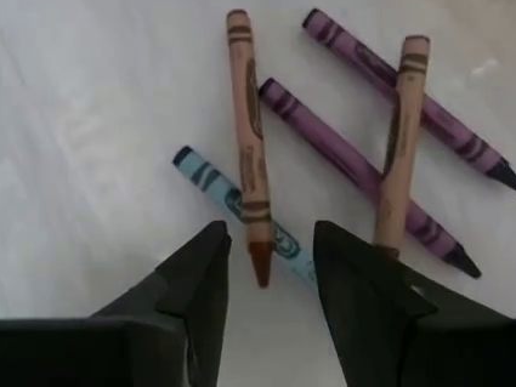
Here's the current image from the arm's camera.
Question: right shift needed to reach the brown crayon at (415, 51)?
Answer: Yes

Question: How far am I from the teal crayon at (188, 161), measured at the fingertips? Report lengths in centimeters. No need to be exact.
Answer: 4 cm

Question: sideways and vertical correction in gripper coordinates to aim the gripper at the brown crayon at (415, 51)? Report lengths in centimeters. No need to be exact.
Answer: Right: 5 cm and up: 5 cm

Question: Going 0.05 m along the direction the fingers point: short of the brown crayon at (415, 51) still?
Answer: No

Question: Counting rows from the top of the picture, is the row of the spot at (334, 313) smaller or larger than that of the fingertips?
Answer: Larger

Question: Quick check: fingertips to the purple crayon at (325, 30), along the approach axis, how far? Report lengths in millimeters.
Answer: 52 mm

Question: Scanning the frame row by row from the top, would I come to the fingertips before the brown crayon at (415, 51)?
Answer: No

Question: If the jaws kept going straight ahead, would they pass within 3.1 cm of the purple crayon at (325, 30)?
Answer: No

